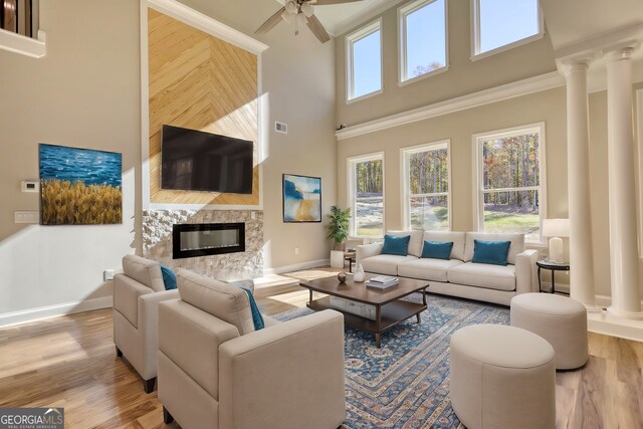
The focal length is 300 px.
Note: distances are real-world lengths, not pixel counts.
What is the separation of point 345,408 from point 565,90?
5126mm

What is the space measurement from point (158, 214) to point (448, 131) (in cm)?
512

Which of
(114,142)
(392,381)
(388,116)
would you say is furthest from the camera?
(388,116)

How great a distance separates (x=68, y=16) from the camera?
3.76 meters

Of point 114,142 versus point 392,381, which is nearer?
point 392,381

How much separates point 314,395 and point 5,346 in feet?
10.6

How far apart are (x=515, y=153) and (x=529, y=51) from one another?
1.57m

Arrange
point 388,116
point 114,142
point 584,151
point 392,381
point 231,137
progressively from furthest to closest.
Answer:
point 388,116 > point 231,137 > point 114,142 > point 584,151 > point 392,381

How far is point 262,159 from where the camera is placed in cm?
588

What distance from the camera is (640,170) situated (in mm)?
3635

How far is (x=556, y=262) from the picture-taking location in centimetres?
396

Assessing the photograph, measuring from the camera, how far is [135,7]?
4.32m

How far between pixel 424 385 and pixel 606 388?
1242 mm

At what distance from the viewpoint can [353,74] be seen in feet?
24.1

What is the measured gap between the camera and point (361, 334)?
3.09 metres

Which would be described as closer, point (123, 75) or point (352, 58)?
point (123, 75)

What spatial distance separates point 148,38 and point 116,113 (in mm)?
1242

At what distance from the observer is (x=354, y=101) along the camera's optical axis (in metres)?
7.18

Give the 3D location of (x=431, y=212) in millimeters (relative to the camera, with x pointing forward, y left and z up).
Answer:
(5969, -2170, 40)

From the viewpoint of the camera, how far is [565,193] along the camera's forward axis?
435 cm

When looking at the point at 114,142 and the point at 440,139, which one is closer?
the point at 114,142

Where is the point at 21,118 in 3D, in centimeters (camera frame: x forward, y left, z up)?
(343, 340, 109)

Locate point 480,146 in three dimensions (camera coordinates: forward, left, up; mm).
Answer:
(5219, -2746, 1178)
